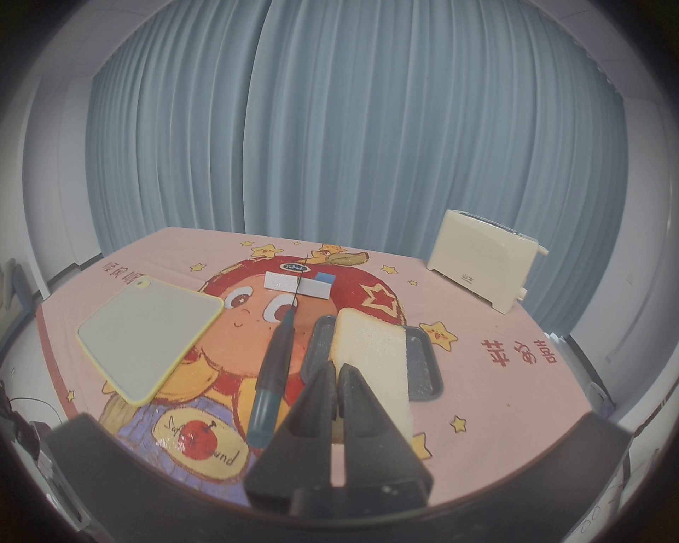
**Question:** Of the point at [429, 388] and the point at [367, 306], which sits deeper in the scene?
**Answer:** the point at [367, 306]

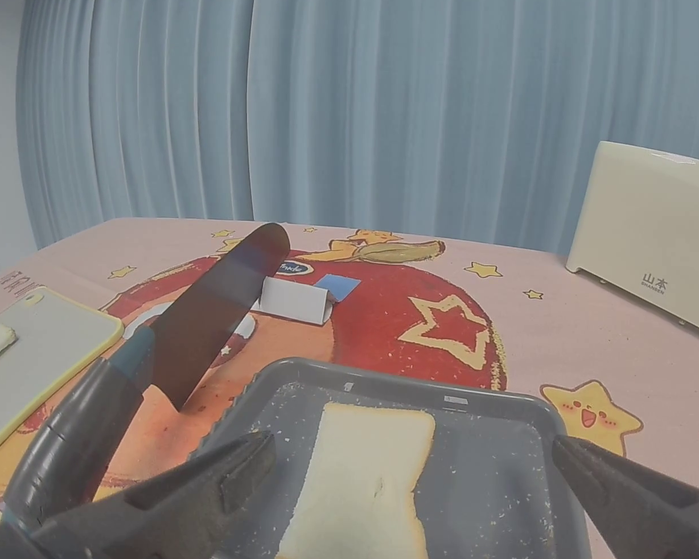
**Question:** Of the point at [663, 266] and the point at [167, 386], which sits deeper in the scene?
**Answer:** the point at [663, 266]

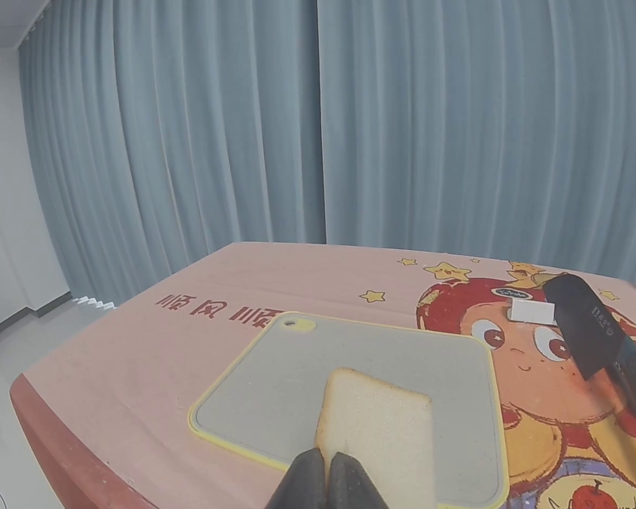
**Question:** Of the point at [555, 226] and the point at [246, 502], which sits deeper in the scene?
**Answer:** the point at [555, 226]

